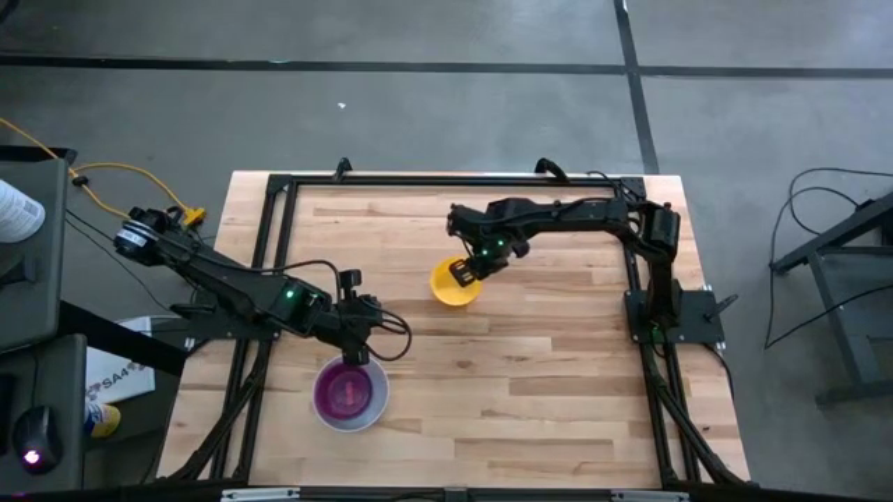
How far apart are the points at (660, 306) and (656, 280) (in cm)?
9.2
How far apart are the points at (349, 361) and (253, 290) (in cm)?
23.6
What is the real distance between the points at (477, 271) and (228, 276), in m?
0.484
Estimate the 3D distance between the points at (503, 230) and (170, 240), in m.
0.531
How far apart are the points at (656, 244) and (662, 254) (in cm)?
1.8
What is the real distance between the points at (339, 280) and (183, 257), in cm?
27.6
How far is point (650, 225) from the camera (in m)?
0.725
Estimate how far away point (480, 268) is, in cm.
95.3
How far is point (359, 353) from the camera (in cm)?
81.9
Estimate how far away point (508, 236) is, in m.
0.804
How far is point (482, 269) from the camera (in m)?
0.952
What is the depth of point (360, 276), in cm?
85.1
